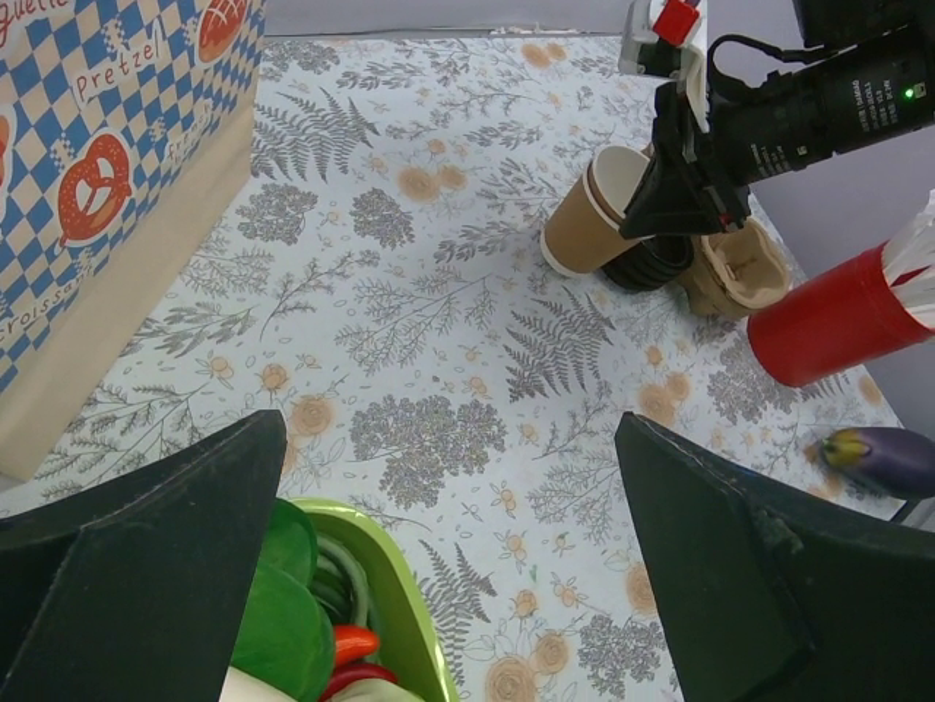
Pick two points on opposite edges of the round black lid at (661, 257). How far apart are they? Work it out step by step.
Physical size: about 8.8 cm
Opposite edges: (615, 283), (691, 242)
Size in the image = sqrt((691 - 615)^2 + (283 - 242)^2) = 86 px
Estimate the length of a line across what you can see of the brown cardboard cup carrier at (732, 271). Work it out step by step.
Physical size: about 10.9 cm
Opposite edges: (685, 291), (780, 252)
Size in the image = sqrt((780 - 685)^2 + (291 - 252)^2) = 103 px
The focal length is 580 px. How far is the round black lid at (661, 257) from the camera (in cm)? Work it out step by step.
Depth = focal length * physical size / size in the image = 580 * 8.8 / 86 = 59.3 cm
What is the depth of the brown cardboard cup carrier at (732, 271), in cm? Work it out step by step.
Depth = focal length * physical size / size in the image = 580 * 10.9 / 103 = 61.4 cm
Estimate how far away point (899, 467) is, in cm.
58.4
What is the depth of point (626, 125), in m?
0.724
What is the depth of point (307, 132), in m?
0.515
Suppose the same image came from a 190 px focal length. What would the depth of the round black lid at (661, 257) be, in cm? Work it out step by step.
Depth = focal length * physical size / size in the image = 190 * 8.8 / 86 = 19.4 cm
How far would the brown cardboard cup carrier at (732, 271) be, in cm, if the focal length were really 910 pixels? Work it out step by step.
Depth = focal length * physical size / size in the image = 910 * 10.9 / 103 = 96.3 cm
